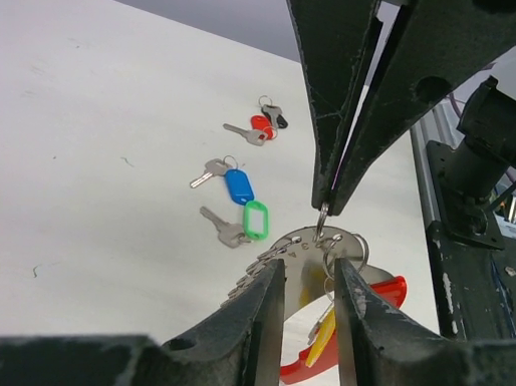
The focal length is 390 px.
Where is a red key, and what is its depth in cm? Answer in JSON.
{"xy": [260, 122], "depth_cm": 47.5}
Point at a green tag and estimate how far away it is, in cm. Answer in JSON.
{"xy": [255, 213], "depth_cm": 36.1}
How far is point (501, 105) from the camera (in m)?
0.39
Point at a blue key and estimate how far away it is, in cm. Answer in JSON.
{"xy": [238, 182], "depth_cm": 38.3}
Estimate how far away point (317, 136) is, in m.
0.12
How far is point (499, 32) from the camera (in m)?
0.07
